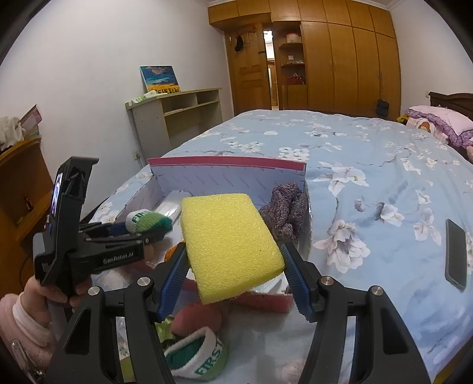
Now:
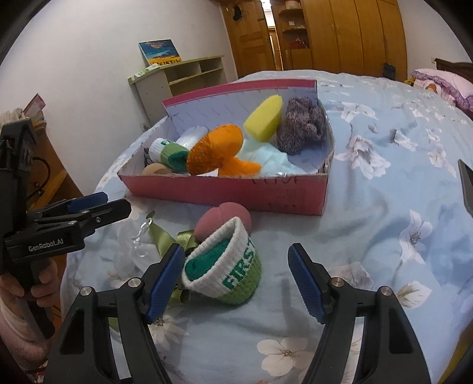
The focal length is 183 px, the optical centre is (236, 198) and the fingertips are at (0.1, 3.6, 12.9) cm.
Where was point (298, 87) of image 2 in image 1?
[286, 168]
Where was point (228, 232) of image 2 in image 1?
[199, 337]
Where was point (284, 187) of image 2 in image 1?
[253, 298]
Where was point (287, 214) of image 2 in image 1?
[256, 310]
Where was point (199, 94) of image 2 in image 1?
[184, 161]
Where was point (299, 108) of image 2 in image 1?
[280, 202]
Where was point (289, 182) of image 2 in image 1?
[257, 296]
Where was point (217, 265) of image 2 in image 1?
[190, 364]
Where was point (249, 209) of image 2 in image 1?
[220, 305]
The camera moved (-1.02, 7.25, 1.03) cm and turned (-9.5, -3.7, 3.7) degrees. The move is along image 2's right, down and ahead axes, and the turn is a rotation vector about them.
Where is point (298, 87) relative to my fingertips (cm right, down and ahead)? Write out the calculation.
Match in image 1: (286, 168)
Lens distortion: too large to triangulate
Estimated depth ≈ 20.8 cm
Right of the camera ≈ 8.6 cm
Down from the camera ≈ -15.4 cm
From the fingertips = (right, down, depth) − fingertips = (8.6, -15.4, 20.8) − (0.1, 3.6, 12.9) = (8.5, -19.0, 7.9) cm
Would closing now pinch that exact spot? no
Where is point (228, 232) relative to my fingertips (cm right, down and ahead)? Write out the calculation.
Match in image 1: (199, 337)
Lens distortion: too large to triangulate
Estimated depth ≈ 12.3 cm
Right of the camera = (x − centre x) × depth / focal length = (228 − 236) × 12.3 / 183 = -0.5 cm
Down from the camera = (y − centre y) × depth / focal length = (232 − 198) × 12.3 / 183 = 2.3 cm
From the fingertips = (right, down, depth) − fingertips = (-0.5, 2.3, 12.3) − (0.1, 3.6, 12.9) = (-0.6, -1.3, -0.6) cm
Would closing now pinch that exact spot? maybe
